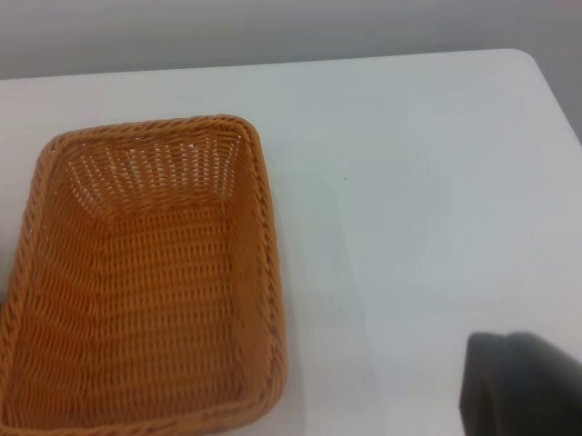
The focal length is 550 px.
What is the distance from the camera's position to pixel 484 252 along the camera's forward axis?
52.5 cm

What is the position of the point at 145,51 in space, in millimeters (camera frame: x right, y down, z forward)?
(-200, -244, 790)

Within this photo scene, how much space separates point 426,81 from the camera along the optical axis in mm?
694

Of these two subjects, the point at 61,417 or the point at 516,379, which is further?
the point at 61,417

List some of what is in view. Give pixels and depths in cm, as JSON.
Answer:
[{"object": "brown basket", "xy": [145, 292], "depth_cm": 50.0}]

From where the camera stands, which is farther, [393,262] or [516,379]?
[393,262]

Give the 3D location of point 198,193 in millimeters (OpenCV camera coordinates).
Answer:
(-89, -30, 562)

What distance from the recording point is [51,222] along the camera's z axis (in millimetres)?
474

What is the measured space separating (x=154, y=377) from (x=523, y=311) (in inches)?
12.50

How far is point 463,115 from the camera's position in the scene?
2.130 ft

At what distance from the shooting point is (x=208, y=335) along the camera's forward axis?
0.474 m

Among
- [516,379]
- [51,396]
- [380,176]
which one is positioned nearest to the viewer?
[516,379]

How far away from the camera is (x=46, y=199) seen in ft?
1.555

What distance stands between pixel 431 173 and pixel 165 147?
0.278 meters

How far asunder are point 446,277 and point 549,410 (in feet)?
1.411

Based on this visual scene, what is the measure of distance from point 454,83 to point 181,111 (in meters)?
0.338

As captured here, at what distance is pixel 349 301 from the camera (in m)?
0.494

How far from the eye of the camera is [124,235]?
0.541m
